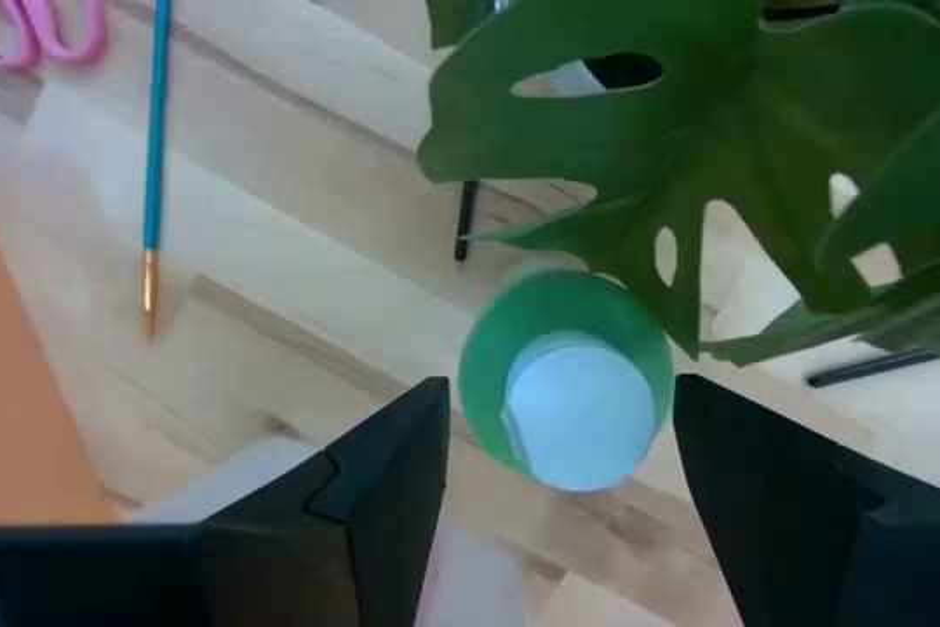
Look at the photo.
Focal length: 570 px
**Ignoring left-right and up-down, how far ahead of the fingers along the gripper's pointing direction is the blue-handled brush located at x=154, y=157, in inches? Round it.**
7 in along the approach axis.

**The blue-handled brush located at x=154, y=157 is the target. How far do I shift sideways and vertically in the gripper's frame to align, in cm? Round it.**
Shift 18 cm to the left and 3 cm up.

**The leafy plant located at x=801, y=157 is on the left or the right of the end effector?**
Confirmed: right.

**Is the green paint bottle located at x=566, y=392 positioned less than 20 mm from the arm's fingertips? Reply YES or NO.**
YES

